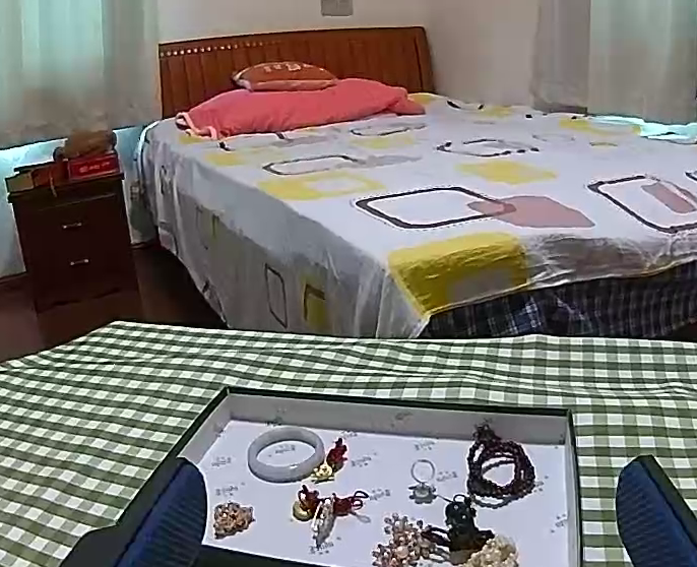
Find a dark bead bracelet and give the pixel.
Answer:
[499,468]

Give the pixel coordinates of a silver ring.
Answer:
[421,474]

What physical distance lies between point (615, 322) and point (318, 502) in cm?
73.7

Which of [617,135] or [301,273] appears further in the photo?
[617,135]

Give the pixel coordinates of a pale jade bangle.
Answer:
(289, 452)

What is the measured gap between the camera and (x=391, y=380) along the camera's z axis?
65.8cm

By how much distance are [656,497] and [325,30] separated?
3047mm

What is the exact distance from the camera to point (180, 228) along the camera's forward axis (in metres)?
1.937

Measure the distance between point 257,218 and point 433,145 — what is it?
655 millimetres

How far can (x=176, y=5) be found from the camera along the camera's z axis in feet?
8.420

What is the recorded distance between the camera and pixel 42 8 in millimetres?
2233

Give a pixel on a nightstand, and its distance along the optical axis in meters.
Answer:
(71, 238), 2.270 meters

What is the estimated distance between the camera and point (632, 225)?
106.2 cm

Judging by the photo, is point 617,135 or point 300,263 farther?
point 617,135

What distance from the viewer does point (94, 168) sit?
2.271m

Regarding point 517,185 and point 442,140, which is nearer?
point 517,185

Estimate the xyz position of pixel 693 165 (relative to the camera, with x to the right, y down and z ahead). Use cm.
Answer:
(88.4, -31.5, 142.2)

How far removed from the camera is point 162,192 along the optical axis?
217.9 cm

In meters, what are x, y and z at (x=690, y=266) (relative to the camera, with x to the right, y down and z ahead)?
(0.661, -0.037, 1.087)

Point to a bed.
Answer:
[462, 207]

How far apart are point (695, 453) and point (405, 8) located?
3.034 metres

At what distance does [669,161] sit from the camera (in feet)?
4.804

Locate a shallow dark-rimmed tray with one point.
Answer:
[565, 502]
